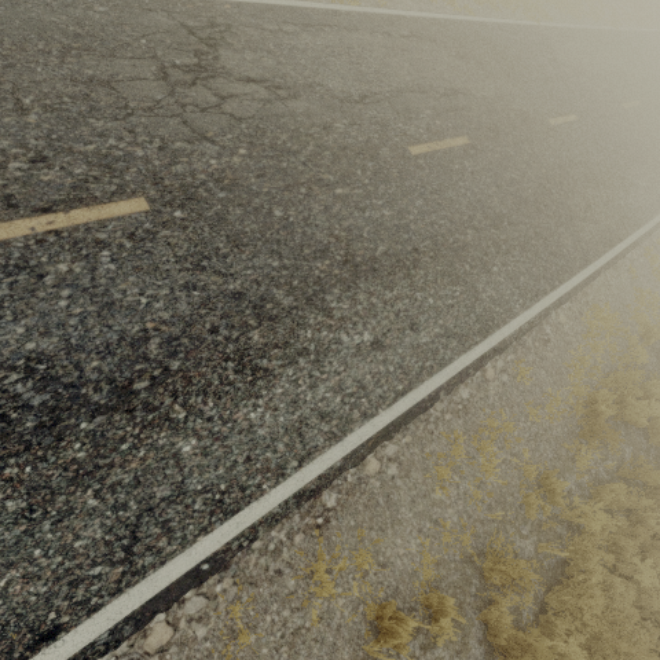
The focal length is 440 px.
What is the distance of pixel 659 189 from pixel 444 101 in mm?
8963

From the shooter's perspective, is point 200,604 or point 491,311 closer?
point 200,604

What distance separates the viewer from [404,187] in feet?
25.9

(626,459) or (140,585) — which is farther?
(626,459)

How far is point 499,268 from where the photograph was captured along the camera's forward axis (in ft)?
27.7

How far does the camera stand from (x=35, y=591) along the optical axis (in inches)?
123

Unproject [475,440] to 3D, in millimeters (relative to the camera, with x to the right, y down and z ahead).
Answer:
(2076, 1632, 6441)

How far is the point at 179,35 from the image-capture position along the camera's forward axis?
6.80 metres

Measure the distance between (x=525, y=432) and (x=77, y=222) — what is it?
6.95 meters

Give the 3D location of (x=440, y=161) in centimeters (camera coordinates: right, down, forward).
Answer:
(204, -312, 885)

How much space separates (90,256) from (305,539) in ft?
12.5

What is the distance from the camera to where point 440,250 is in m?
7.70

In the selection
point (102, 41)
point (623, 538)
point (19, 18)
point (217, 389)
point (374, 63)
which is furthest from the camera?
point (374, 63)

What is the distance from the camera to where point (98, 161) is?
16.6 feet

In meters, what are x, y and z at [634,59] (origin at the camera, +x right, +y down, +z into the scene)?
(11.95, -10.56, 19.68)

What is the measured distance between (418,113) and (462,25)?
203 inches

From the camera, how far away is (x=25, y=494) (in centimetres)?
335

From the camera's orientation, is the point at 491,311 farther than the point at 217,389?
Yes

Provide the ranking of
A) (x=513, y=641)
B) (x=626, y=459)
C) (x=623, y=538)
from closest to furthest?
1. (x=513, y=641)
2. (x=623, y=538)
3. (x=626, y=459)

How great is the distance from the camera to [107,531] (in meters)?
3.55

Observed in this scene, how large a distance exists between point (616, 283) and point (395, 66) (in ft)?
23.0

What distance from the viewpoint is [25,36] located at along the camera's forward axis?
5.39 metres

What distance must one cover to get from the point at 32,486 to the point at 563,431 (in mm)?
7749
